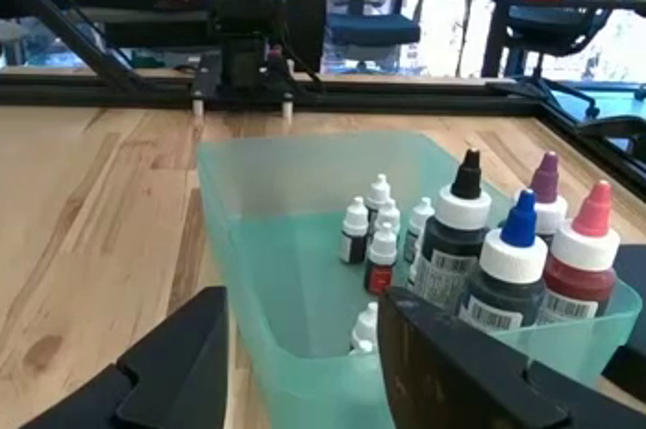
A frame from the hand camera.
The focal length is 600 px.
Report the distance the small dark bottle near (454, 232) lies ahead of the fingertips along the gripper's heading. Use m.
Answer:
0.194 m
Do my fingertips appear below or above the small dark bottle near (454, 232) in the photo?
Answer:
below
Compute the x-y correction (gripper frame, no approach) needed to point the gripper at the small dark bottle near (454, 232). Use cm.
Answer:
right: 9.4 cm, then down: 6.6 cm
